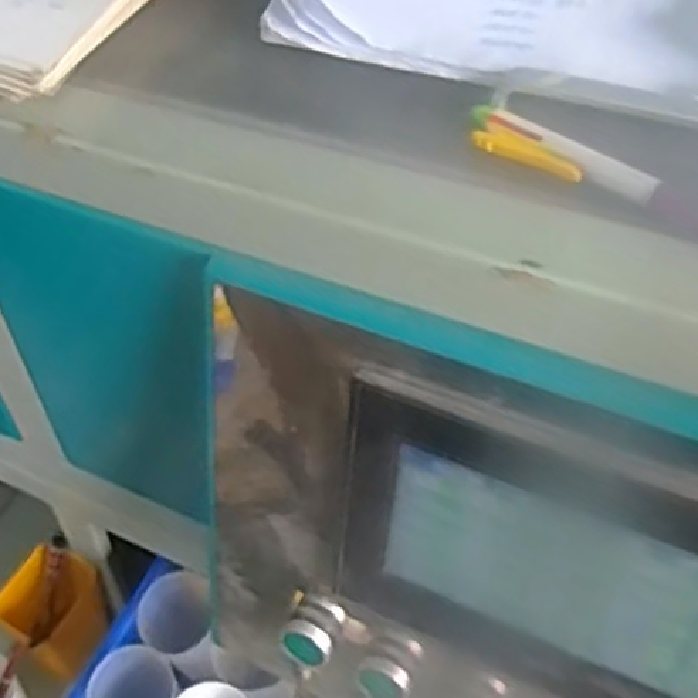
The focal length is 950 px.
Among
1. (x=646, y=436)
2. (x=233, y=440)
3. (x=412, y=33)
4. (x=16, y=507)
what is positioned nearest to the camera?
(x=646, y=436)

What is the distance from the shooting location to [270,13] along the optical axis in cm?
43.8

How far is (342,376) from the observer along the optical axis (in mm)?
413

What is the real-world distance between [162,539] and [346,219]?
0.437 metres

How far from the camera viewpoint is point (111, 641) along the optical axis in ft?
2.323

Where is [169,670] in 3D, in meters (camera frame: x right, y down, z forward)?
(-0.127, 0.222, 0.687)

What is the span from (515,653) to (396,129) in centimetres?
24.5

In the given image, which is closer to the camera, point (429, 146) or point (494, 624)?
point (429, 146)

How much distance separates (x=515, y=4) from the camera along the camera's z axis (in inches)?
16.91

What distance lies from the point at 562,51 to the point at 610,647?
0.833ft

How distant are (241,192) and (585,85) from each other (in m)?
0.150

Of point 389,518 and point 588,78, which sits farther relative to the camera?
point 389,518

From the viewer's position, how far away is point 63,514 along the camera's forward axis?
0.810 metres

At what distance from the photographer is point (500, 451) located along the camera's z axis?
0.404 metres

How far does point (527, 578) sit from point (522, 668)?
65 millimetres

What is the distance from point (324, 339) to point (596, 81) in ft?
0.519

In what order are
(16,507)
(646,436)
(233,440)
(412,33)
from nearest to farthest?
(646,436) → (412,33) → (233,440) → (16,507)

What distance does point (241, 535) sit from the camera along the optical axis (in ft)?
1.685

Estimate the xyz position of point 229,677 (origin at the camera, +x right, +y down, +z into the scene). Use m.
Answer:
(-0.087, 0.231, 0.706)

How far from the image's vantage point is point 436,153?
0.402 m

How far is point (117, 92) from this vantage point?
44.6 cm

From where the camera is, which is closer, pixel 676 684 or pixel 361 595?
pixel 676 684

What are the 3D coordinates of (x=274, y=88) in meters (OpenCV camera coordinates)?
(-0.036, -0.125, 0.445)
